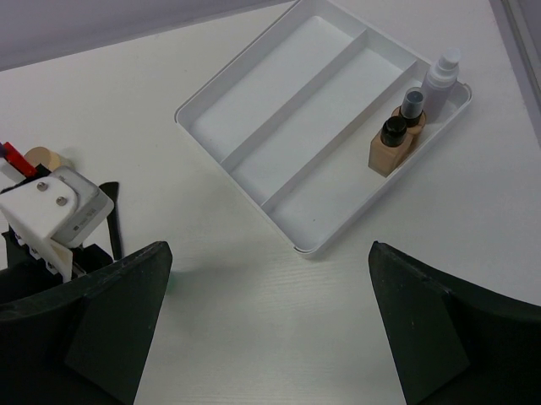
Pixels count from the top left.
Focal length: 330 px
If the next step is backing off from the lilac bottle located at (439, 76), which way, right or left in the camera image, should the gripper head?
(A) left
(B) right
A
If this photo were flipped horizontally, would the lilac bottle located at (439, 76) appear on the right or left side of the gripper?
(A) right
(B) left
B
